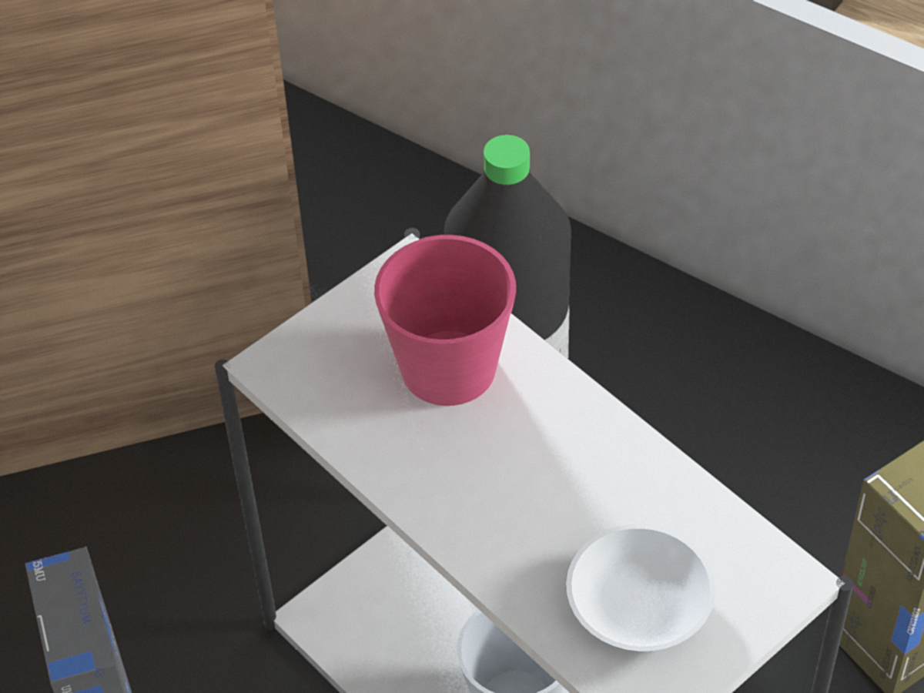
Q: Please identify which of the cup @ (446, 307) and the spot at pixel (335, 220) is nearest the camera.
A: the cup @ (446, 307)
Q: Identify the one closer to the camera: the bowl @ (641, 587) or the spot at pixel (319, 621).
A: the bowl @ (641, 587)
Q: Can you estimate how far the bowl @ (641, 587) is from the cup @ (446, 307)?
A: around 0.22 m
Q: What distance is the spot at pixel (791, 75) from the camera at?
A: around 1.46 m
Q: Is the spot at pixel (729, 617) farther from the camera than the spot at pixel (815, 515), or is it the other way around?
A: the spot at pixel (815, 515)
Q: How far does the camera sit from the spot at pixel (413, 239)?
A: around 1.30 m
